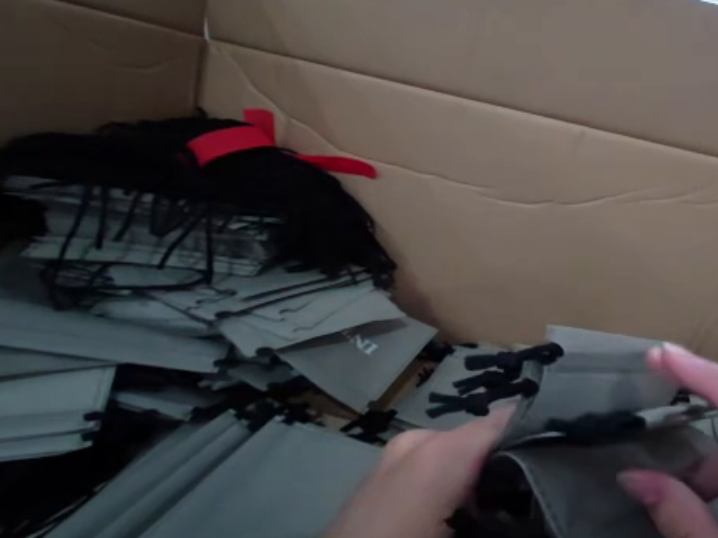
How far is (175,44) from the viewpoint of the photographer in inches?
23.38

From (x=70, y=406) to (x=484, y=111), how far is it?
0.494 m

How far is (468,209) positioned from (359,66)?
24.7 cm

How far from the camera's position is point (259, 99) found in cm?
65.9

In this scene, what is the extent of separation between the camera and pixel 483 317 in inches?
25.86

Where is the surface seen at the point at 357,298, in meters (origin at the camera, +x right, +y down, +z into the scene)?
(0.003, 0.043, 0.579)

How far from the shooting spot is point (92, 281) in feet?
1.732

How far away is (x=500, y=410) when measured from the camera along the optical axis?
204 millimetres

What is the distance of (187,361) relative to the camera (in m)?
0.474

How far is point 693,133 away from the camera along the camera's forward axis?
0.437 metres

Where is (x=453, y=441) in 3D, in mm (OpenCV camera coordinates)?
(37, 90, 197)

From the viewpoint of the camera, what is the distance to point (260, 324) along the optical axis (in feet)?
1.665

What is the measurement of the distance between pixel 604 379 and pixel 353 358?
351mm

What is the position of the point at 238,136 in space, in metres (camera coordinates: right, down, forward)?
(-0.123, -0.196, 0.611)

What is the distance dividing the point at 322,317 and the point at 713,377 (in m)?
0.419

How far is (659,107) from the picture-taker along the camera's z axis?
442 millimetres
